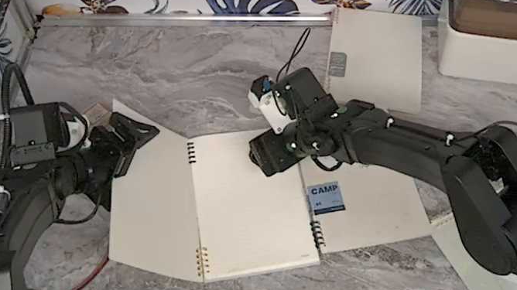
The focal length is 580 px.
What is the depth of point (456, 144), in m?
0.617
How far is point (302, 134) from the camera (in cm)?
84.6
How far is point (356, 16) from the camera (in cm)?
126.1
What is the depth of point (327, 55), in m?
1.172
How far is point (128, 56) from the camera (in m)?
1.178
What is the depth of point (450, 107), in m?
1.103
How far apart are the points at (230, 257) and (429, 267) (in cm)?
31.3
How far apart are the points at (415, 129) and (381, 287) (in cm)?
33.4
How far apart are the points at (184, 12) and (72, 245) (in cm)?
56.2
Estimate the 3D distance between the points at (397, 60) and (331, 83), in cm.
14.8
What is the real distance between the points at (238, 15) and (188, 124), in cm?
32.5
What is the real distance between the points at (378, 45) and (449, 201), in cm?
63.6
